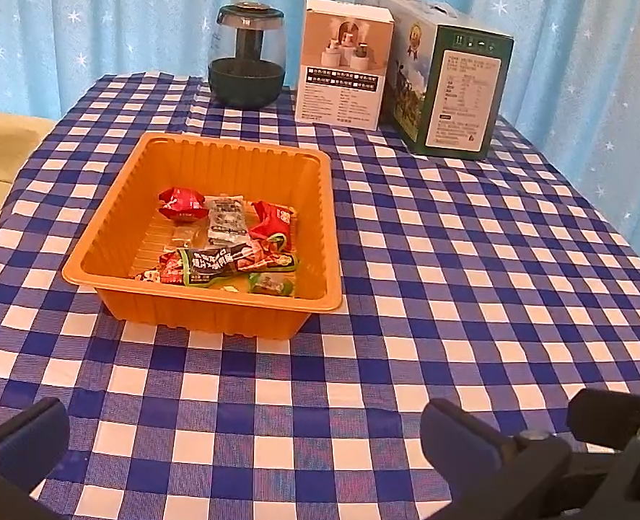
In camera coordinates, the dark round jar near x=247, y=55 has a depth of 0.824 meters.
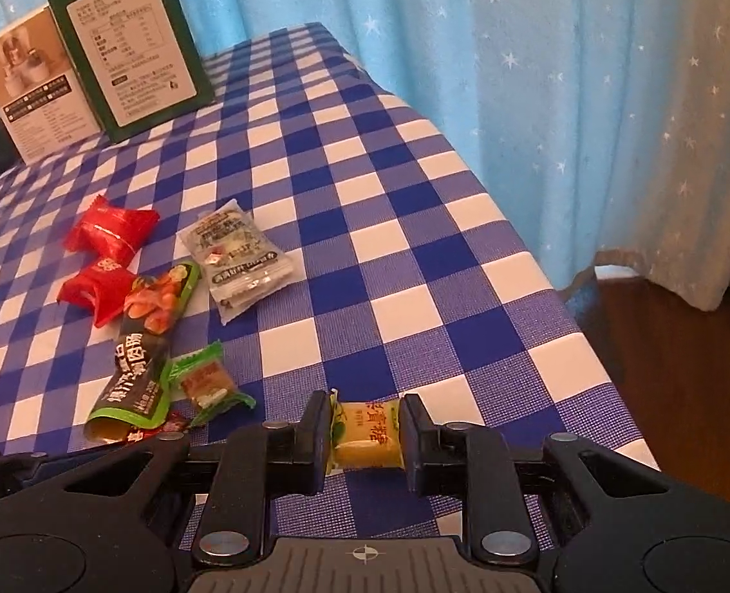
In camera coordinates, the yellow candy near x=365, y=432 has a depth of 0.130 meters.
